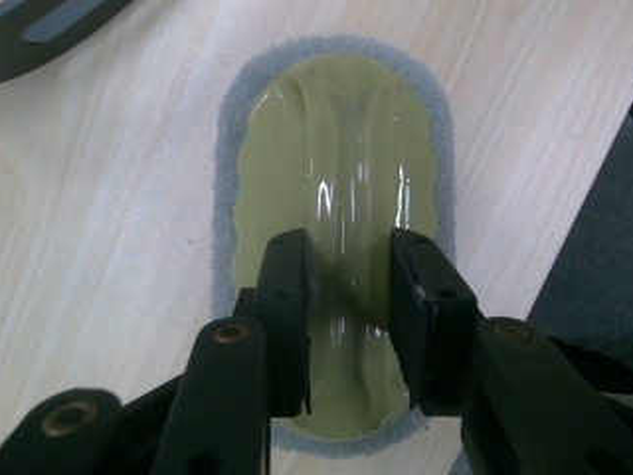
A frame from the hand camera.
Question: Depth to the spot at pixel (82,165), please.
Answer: About 18.0 centimeters from the camera.

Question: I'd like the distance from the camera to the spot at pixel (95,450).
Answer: Looks like 5.0 centimeters.

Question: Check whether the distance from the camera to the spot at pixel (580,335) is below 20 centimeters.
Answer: no

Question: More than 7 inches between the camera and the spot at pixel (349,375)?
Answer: no

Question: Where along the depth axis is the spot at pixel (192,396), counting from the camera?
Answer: Its depth is about 5.7 centimeters.

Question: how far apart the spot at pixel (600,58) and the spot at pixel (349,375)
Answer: 19.6 centimeters

